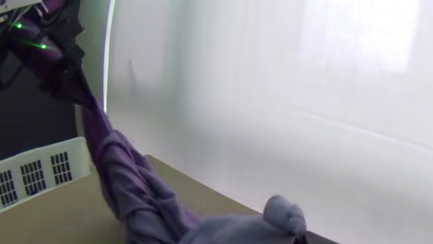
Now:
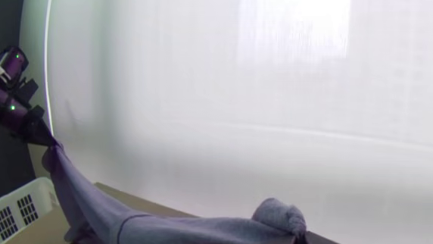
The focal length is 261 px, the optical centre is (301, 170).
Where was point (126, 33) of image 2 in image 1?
out of view
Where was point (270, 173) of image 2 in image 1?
[373, 185]
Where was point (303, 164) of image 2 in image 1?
[414, 182]
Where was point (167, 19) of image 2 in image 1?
out of view
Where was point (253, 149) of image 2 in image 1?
[360, 155]
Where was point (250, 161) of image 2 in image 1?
[352, 167]
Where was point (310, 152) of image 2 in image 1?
[425, 171]
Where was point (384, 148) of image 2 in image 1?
out of view
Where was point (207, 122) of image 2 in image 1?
[308, 112]
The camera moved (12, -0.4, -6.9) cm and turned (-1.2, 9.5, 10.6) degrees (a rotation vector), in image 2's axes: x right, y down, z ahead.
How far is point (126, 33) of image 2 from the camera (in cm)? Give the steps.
Same point in image 1: out of view, so can't triangulate
Depth by eye ≈ 48.8 cm
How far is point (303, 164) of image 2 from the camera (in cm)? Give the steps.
Same point in image 1: (414, 182)
Lens distortion: too large to triangulate
Depth by eye ≈ 52.0 cm
